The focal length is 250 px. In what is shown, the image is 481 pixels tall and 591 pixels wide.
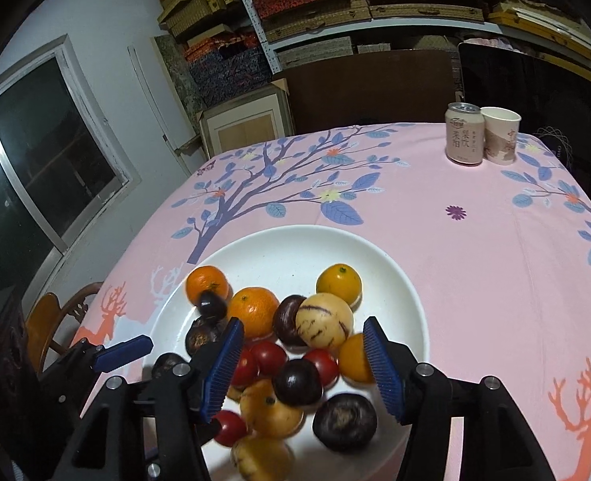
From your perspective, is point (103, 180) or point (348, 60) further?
point (103, 180)

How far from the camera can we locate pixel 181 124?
4.460ft

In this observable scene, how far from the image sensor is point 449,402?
0.169ft

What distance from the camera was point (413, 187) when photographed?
304 millimetres

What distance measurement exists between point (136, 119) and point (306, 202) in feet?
4.492

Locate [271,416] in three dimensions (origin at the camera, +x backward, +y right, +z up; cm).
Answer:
(-12.6, -1.7, -11.1)

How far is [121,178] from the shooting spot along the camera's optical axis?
3.785 feet

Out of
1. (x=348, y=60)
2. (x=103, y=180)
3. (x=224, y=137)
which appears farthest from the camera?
(x=224, y=137)

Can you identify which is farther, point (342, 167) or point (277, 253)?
point (342, 167)

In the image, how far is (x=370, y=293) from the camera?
0.644 ft

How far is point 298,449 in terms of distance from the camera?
0.421ft

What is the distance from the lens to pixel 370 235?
266 mm

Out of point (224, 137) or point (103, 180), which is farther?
point (224, 137)

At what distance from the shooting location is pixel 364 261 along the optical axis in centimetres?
20.7

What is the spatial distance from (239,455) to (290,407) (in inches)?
1.89

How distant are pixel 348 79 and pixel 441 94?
44.7 centimetres

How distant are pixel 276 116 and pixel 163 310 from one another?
121.4 cm

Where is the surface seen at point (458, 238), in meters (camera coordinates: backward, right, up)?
(-0.221, 0.174, 0.005)

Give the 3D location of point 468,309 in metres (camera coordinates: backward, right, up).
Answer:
(-0.167, 0.149, -0.057)

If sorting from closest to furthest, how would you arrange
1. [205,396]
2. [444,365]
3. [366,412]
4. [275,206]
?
1. [205,396]
2. [366,412]
3. [444,365]
4. [275,206]

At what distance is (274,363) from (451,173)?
33.9cm

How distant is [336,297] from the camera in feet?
0.548

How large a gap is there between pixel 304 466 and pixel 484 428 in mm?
139
